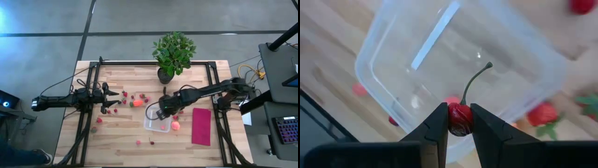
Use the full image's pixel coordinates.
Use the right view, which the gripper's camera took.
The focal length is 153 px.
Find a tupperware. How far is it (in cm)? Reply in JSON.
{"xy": [458, 61], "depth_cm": 20.8}
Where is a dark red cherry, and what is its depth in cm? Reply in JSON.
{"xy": [460, 119], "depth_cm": 9.4}
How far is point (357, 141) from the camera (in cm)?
34.4
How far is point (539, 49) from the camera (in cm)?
17.1
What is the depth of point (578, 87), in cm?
16.8
